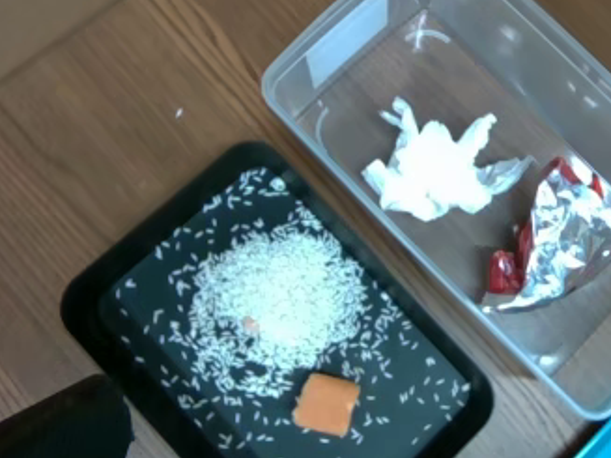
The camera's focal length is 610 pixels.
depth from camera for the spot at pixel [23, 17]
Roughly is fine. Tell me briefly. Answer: Its depth is about 48cm.
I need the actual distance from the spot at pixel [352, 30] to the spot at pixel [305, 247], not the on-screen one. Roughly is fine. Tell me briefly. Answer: 17cm
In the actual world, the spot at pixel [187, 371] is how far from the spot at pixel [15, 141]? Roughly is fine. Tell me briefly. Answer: 22cm or so.
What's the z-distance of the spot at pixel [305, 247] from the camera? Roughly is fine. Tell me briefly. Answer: Roughly 48cm.
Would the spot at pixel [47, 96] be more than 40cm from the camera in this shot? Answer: yes
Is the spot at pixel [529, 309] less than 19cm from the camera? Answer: no
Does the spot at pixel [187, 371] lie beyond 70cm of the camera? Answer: no
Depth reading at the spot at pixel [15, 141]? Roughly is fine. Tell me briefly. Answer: About 51cm.
